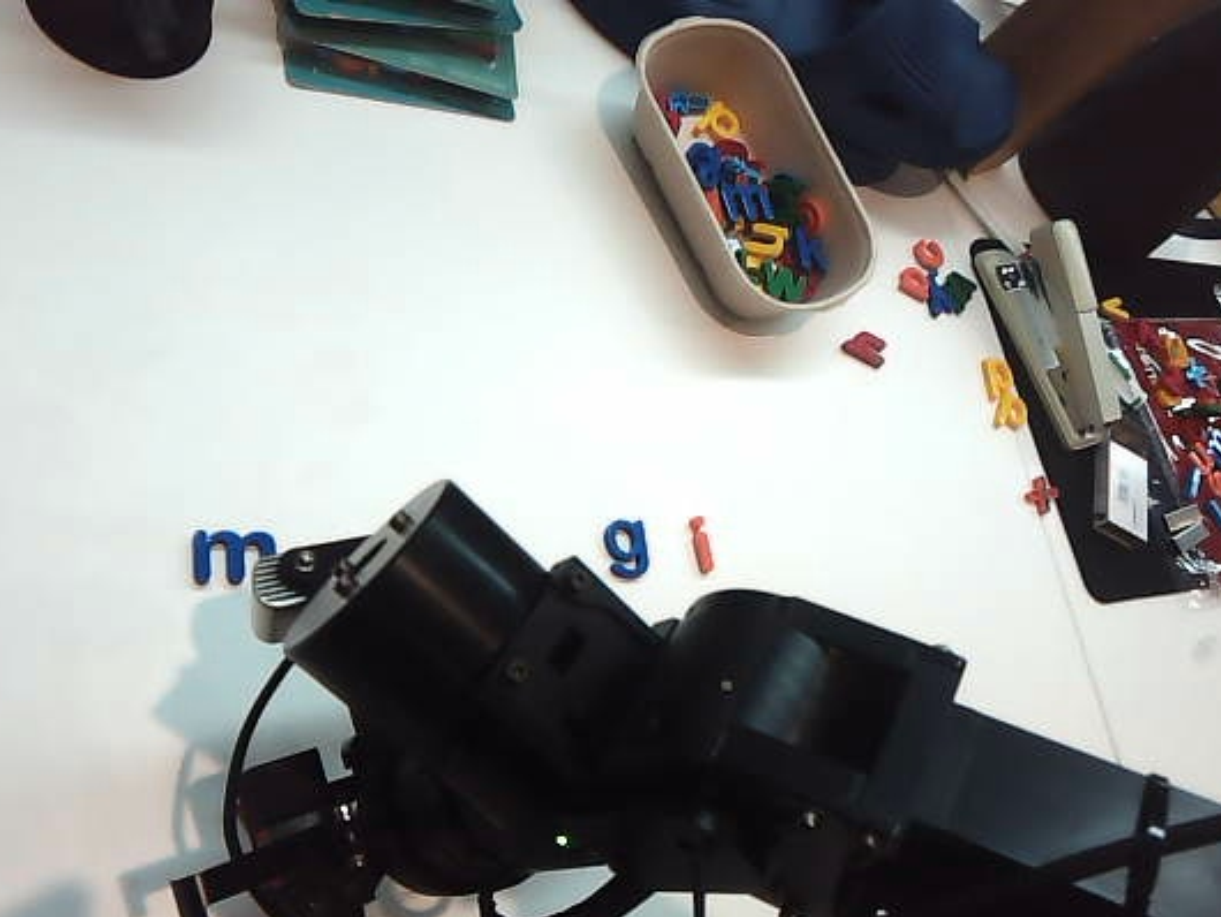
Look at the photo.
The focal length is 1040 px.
real length of the stapler near (1044, 298)?

About 5.8 inches, I think.

what is distance of the stapler near (1044, 298) to the camera

29.8 inches.

